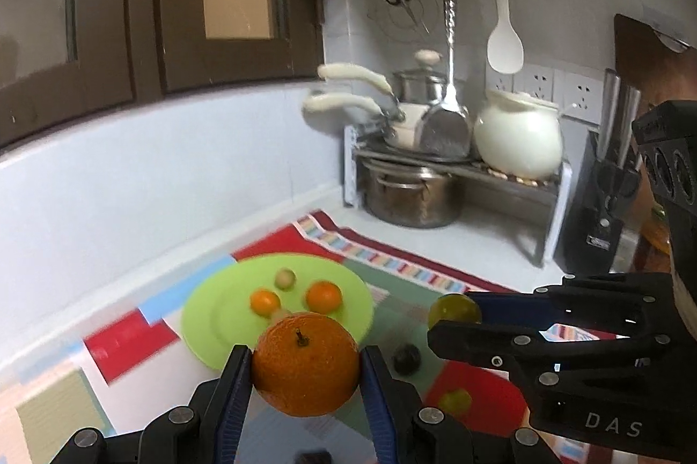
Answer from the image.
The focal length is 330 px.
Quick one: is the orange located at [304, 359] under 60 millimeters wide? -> Yes.
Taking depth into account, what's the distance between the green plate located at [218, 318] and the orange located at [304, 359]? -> 291 millimeters.
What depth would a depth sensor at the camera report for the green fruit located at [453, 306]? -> 147 millimeters.
